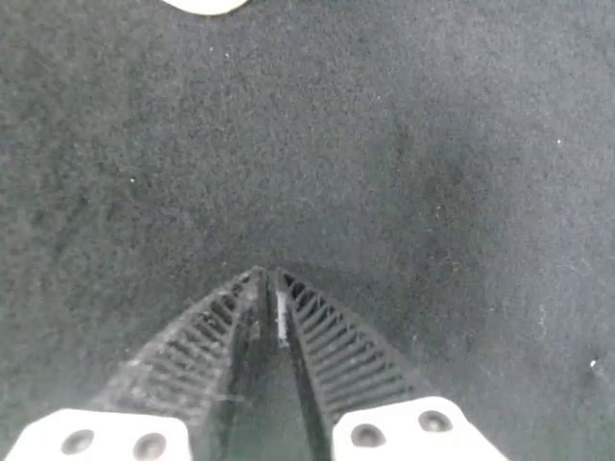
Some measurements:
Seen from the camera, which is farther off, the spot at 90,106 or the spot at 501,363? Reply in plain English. My answer is the spot at 501,363.
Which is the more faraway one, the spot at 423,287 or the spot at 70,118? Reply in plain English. The spot at 423,287, it's more distant.
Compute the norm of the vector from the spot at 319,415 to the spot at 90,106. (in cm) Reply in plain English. Roughly 10.0 cm.
